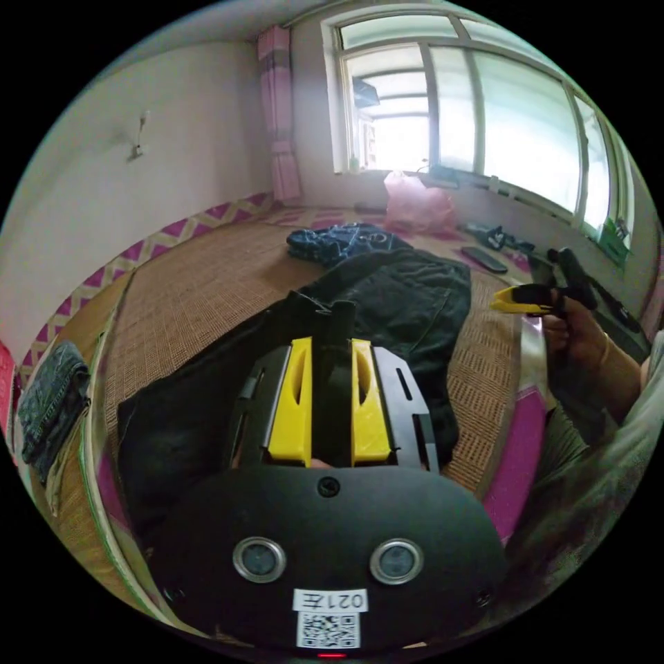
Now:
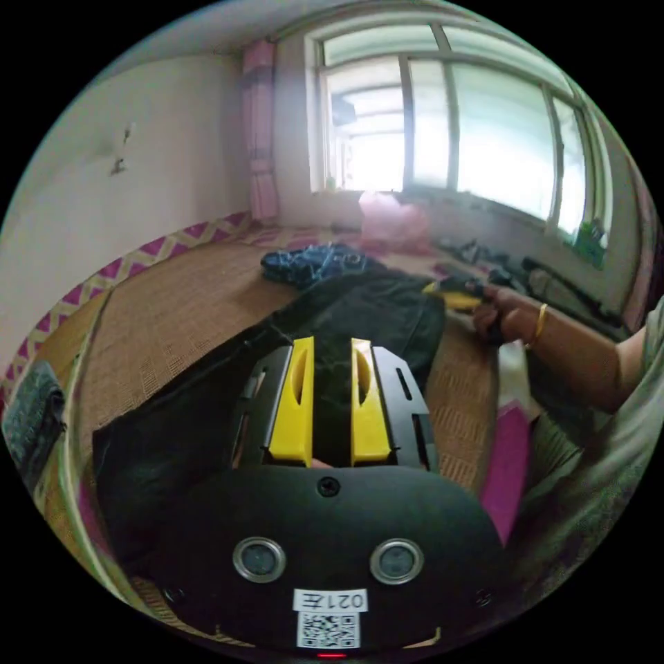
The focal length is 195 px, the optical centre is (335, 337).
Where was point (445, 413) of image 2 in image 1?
[466, 391]
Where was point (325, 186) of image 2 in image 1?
[348, 166]
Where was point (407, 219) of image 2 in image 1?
[433, 202]
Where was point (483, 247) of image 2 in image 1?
[509, 234]
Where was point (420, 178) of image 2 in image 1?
[446, 161]
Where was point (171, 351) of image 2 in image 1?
[198, 324]
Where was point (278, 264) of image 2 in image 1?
[304, 242]
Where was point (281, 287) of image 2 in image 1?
[308, 264]
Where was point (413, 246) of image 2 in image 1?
[438, 229]
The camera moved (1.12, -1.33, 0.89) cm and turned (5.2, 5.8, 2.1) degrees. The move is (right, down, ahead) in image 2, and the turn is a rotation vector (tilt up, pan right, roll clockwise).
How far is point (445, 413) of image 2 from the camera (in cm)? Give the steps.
Same point in image 1: (466, 391)
Lens distortion: too large to triangulate
Estimated depth ≈ 21.4 cm
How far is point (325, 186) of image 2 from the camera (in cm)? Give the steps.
Same point in image 1: (348, 166)
Lens distortion: too large to triangulate
Estimated depth ≈ 107.9 cm
